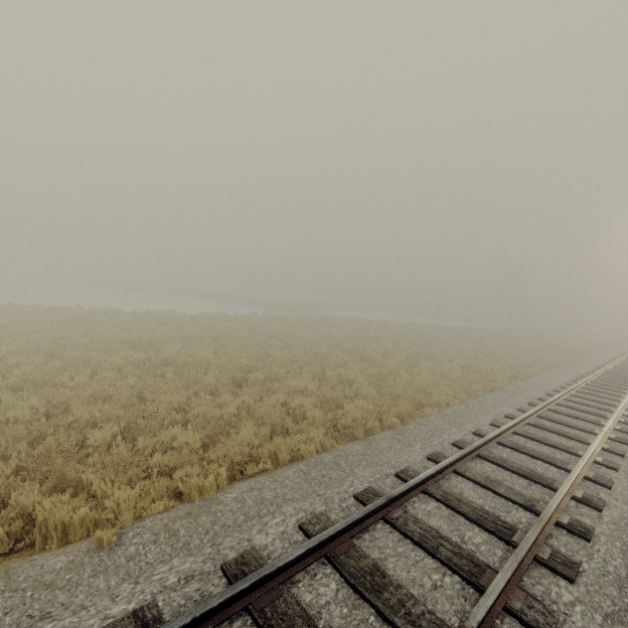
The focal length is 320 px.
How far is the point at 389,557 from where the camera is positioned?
3.84 metres

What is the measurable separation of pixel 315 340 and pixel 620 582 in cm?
1762

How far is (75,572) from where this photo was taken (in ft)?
11.1

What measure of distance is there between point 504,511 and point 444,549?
166 centimetres

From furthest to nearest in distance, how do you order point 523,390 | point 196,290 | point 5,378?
point 196,290 → point 523,390 → point 5,378

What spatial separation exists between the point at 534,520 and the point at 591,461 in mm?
3240

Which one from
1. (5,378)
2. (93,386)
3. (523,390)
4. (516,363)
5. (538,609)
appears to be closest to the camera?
(538,609)

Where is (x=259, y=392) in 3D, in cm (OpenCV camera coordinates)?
(-174, 253, 1017)

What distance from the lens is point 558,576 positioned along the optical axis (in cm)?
382

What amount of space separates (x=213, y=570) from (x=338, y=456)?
3304 mm

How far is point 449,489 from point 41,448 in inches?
275

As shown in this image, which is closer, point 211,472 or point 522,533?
point 522,533

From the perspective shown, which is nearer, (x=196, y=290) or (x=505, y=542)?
(x=505, y=542)

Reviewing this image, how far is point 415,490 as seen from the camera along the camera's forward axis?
5.09 meters

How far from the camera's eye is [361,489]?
5118 millimetres

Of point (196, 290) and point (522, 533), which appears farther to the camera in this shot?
point (196, 290)

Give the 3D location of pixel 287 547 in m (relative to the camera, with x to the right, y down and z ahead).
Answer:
(-0.32, 2.83, 3.83)

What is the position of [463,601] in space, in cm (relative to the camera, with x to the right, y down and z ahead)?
(159, 308, 337)

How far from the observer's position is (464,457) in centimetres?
630

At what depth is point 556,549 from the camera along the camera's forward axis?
14.0 feet

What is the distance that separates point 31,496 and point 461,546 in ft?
19.9

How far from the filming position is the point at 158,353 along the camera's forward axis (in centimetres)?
1370

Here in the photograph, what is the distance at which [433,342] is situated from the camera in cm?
2492
